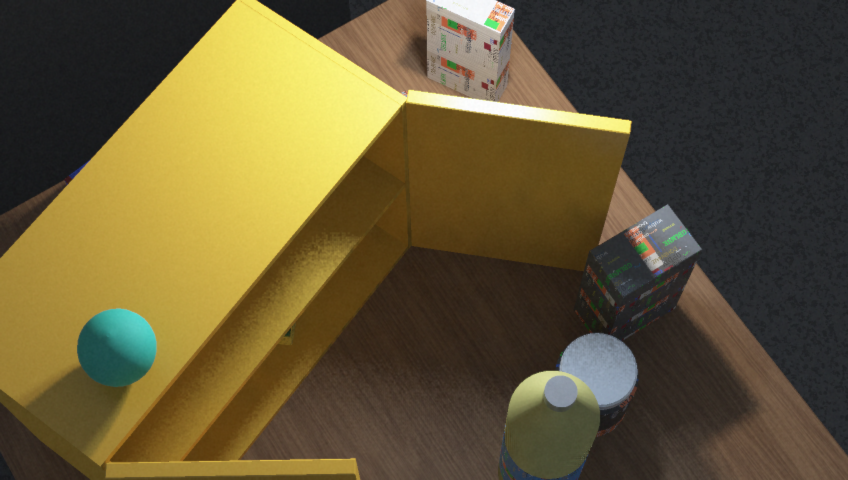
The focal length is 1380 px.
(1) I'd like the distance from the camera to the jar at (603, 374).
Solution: approximately 1.45 metres
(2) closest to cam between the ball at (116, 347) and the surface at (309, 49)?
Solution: the ball at (116, 347)
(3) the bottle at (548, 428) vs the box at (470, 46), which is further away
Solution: the box
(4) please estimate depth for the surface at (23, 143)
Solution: approximately 2.21 metres
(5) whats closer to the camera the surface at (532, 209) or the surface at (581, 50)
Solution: the surface at (532, 209)
